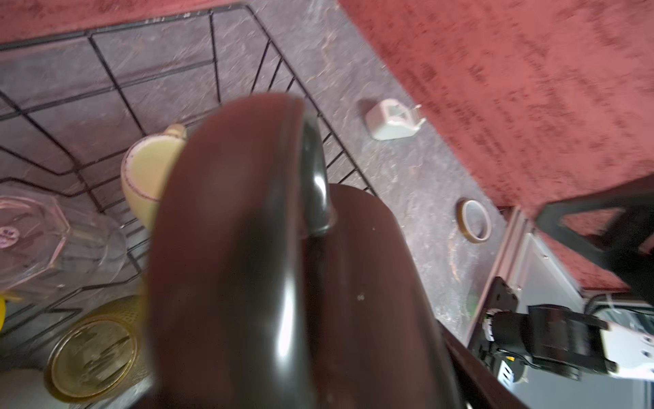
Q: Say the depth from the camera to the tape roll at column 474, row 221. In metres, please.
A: Depth: 0.515 metres.
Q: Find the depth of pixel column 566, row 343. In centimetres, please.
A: It's roughly 31.4 centimetres from the lens.
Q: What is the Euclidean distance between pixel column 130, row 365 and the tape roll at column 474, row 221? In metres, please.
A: Close to 0.596 metres.
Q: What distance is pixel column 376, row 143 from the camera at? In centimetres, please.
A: It's about 46.4 centimetres away.
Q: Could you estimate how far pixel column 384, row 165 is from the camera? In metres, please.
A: Estimated at 0.455 metres.
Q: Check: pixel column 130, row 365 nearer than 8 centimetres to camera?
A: no
